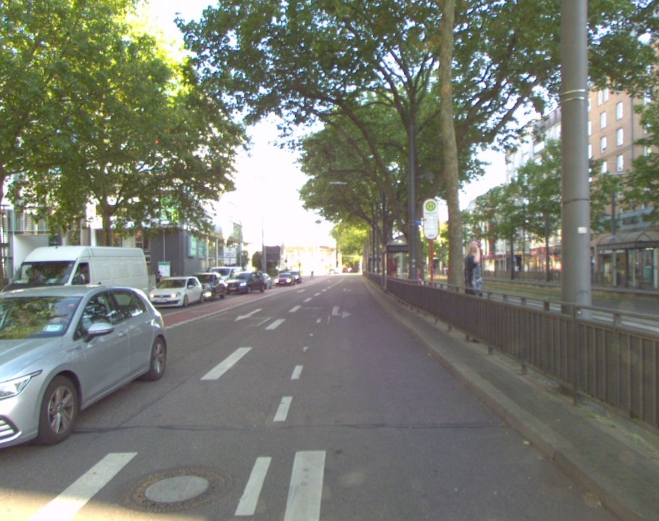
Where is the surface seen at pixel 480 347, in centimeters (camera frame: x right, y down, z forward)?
(244, 141, 819)

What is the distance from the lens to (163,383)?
759 centimetres

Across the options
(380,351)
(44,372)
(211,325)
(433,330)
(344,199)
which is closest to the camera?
(44,372)

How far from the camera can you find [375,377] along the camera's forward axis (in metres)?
7.67

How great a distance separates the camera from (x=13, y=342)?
5.92 m

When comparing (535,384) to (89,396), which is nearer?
(89,396)

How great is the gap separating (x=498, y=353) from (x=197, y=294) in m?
20.1

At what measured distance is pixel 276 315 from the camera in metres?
18.6

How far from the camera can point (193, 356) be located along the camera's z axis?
10.1 meters

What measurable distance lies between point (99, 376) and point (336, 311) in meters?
14.4

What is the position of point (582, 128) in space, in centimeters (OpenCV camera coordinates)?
(253, -132, 514)

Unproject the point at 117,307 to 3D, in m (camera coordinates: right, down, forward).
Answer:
(-2.85, 0.64, 6.65)

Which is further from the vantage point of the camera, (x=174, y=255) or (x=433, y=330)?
(x=174, y=255)

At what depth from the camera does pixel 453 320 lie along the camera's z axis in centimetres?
1010

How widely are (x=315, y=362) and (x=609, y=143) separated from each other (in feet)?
191

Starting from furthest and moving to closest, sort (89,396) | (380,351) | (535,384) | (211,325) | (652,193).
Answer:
(652,193)
(211,325)
(380,351)
(535,384)
(89,396)

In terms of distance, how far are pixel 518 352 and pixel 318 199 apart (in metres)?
37.5

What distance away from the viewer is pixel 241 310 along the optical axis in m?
21.5

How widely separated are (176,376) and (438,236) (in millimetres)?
11044

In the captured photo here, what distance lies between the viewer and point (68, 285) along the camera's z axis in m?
13.6

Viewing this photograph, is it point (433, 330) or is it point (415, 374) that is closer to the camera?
point (415, 374)

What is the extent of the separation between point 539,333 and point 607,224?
36826 millimetres

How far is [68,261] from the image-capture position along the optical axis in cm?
1419
